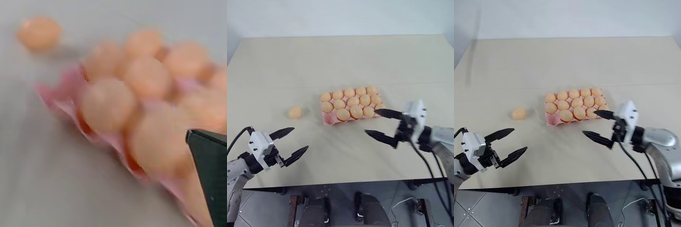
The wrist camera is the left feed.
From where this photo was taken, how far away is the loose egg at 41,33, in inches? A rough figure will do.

Estimated at 12 inches.

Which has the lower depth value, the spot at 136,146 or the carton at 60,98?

The spot at 136,146 is closer.

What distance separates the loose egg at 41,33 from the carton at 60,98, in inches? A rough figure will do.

I'd say 4 inches.

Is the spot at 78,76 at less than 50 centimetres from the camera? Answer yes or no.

yes

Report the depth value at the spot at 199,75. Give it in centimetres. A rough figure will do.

Roughly 24 centimetres.

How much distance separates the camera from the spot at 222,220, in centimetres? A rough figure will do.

Roughly 9 centimetres.

